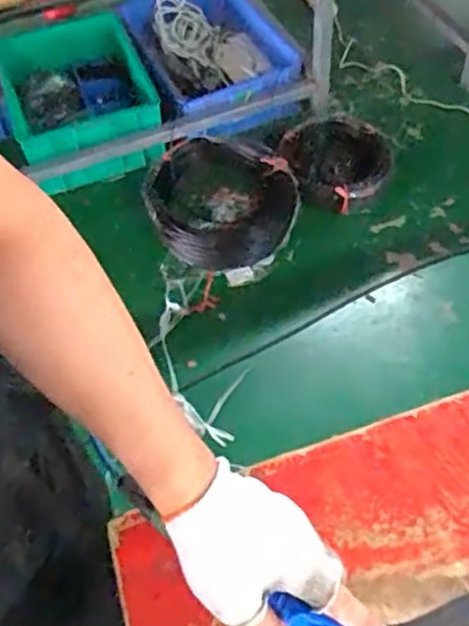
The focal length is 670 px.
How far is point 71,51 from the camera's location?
2.082m

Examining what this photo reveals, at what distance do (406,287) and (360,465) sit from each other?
1.076m

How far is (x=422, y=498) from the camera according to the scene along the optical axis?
0.684 metres

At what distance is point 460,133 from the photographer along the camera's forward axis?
197.4 cm

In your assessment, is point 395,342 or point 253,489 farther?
point 395,342

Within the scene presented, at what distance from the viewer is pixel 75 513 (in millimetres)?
667

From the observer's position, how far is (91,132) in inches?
76.94

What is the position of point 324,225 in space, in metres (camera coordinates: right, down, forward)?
(0.243, -0.237, 1.810)

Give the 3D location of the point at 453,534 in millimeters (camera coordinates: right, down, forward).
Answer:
(208, 209, 665)

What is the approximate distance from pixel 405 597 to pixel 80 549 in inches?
12.09

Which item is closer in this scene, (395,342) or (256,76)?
(395,342)

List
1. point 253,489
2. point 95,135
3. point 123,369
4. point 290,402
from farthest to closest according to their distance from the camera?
point 95,135
point 290,402
point 253,489
point 123,369

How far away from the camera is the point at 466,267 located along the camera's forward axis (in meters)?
1.746

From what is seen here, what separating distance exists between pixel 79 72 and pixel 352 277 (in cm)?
108.1

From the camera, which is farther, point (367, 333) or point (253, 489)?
point (367, 333)

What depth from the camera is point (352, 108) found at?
2055 mm

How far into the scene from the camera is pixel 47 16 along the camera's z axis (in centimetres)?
223.5

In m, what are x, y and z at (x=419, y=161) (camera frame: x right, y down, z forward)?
(0.541, -0.442, 1.929)

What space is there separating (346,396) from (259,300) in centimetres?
32.9

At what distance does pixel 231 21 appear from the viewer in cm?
214.0

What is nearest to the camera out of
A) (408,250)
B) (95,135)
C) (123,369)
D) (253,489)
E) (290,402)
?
(123,369)

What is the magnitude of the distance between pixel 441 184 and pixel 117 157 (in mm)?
939

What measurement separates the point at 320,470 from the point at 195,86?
5.420 feet
